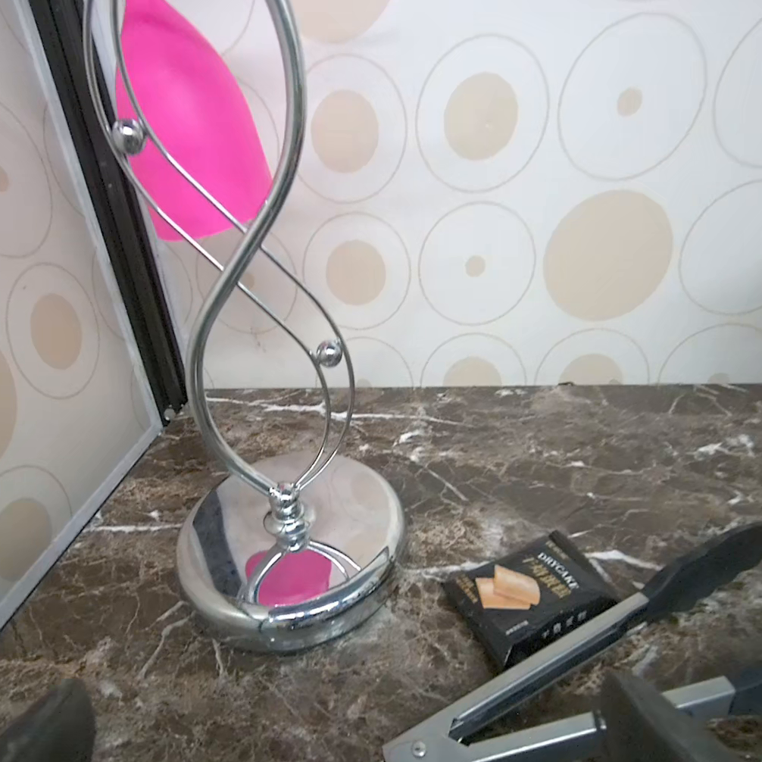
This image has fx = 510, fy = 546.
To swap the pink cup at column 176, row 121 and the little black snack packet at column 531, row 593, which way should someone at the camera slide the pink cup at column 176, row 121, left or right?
right
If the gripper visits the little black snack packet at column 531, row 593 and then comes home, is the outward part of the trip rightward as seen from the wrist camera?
yes
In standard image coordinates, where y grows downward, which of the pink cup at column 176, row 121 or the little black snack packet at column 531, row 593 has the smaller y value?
the pink cup
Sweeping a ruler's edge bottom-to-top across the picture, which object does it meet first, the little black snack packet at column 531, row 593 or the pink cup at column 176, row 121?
the little black snack packet
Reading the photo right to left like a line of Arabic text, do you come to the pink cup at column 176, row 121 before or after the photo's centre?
after
